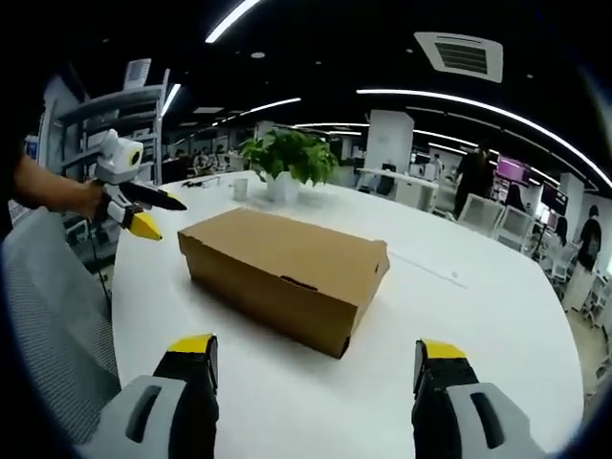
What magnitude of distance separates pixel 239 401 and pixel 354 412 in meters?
0.115

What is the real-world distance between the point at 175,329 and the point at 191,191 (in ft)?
3.197

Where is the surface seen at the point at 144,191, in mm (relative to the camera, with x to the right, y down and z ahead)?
(-291, -93, 246)

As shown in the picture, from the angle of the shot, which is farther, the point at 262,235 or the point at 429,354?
the point at 262,235

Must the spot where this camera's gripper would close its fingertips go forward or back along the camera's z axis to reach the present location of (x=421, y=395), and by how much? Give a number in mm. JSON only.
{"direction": "back", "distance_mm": 66}

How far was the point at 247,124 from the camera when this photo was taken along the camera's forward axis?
17.501 feet

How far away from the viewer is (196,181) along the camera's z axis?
1.267m

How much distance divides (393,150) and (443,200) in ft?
10.102

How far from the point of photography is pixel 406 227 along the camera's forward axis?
665 millimetres

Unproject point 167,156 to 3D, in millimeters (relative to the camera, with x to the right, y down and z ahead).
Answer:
(-4395, -2675, 4417)

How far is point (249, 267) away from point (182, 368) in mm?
154

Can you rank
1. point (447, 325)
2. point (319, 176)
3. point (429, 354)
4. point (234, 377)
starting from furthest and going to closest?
point (319, 176) → point (447, 325) → point (234, 377) → point (429, 354)

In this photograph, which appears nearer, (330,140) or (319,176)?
(319,176)

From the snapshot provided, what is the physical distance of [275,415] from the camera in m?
0.141

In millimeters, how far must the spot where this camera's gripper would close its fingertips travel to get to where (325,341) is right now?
95

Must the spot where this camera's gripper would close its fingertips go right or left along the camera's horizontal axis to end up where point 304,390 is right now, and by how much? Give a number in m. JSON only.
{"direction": "left", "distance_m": 0.022}

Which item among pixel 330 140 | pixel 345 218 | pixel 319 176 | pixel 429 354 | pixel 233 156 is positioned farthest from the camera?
pixel 330 140

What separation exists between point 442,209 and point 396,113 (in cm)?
364.4

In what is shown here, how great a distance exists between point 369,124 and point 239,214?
5.954 metres

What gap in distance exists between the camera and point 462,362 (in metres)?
0.065

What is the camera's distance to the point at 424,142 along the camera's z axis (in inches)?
197.18

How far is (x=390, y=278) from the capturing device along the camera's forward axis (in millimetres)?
372

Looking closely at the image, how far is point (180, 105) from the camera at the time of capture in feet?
11.905

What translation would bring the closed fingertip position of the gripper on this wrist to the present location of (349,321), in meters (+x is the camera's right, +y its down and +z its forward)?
(0.021, 0.015, 0.050)

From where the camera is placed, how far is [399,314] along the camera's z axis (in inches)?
11.17

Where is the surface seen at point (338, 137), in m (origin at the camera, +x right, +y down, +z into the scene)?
(0.726, -3.295, 5.483)

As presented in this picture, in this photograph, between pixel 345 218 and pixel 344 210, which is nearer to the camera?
pixel 345 218
